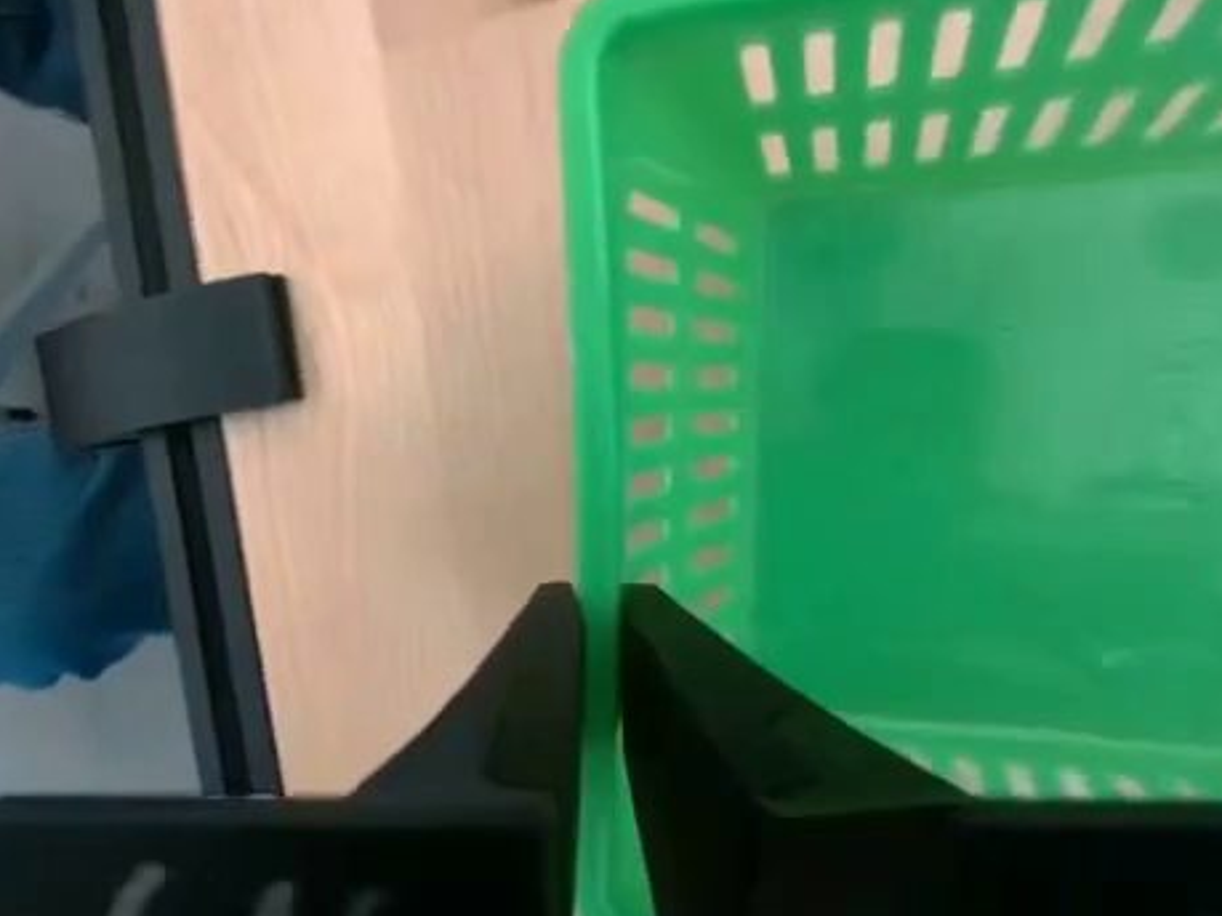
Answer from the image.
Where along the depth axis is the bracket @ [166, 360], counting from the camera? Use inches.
It's 6.7 in away.
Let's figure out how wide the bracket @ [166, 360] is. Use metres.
It measures about 0.025 m.
